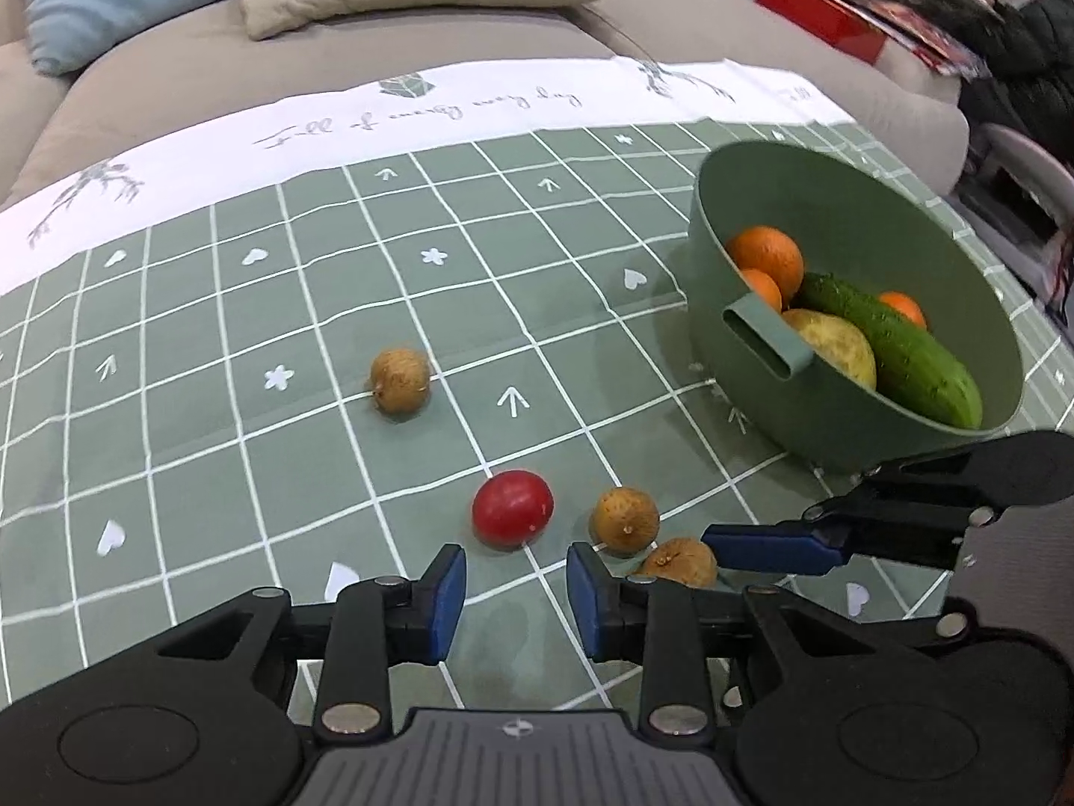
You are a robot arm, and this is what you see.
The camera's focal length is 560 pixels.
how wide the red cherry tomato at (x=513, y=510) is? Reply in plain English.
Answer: The width of the red cherry tomato at (x=513, y=510) is 32 millimeters.
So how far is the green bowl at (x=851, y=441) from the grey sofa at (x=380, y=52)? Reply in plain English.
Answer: As the crow flies, the green bowl at (x=851, y=441) to the grey sofa at (x=380, y=52) is 536 millimeters.
